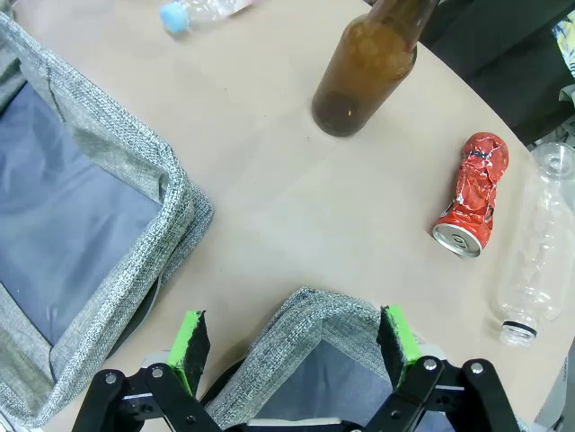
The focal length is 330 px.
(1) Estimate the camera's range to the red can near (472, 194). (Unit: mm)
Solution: Roughly 269 millimeters
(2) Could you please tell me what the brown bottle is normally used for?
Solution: It is normally used for holding a drink.
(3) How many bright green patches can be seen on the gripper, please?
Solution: Two green patches.
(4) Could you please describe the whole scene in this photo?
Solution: A pale tabletop holds a crushed red can, a brown bottle and clear plastic bottles. Grey fabric containers with smooth linings sit at the left and the bottom. A black gripper reaches in from the bottom edge.
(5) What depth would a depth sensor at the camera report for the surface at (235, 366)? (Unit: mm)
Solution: Roughly 245 millimeters
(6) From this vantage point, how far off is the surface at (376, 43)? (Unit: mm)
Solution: Roughly 176 millimeters
